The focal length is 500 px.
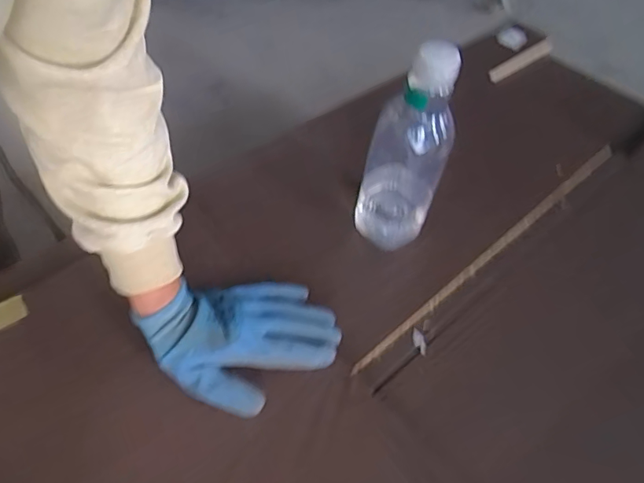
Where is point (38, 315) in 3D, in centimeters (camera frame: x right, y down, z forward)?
(-28.7, 7.5, 50.4)

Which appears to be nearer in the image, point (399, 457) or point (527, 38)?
point (399, 457)

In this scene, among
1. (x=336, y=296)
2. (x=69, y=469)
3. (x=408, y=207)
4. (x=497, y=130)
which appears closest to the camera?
(x=69, y=469)

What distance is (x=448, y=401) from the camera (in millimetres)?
501

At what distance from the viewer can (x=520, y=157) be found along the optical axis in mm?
910

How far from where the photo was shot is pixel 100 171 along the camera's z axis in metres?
0.387

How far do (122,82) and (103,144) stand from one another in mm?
51

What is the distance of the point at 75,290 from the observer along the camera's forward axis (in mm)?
519

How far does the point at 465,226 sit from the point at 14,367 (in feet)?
2.709

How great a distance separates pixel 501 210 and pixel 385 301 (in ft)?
1.311

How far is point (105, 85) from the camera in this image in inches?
13.62

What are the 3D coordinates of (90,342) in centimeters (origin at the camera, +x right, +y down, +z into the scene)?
(-23.0, 10.0, 49.5)

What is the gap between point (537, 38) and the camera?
96.1 centimetres

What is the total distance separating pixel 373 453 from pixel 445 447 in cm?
6.7

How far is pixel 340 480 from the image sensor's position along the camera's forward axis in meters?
0.446

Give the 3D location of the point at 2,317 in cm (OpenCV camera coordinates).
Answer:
(-31.9, 7.6, 49.7)

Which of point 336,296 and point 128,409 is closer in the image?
point 128,409

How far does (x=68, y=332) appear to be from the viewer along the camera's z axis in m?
0.498

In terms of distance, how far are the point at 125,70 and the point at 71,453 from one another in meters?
0.335

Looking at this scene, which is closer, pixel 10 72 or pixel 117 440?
pixel 10 72

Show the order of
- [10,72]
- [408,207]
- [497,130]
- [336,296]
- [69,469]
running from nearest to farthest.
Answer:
1. [10,72]
2. [69,469]
3. [408,207]
4. [336,296]
5. [497,130]

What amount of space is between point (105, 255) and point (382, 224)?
1.051 feet

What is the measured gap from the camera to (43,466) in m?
0.435
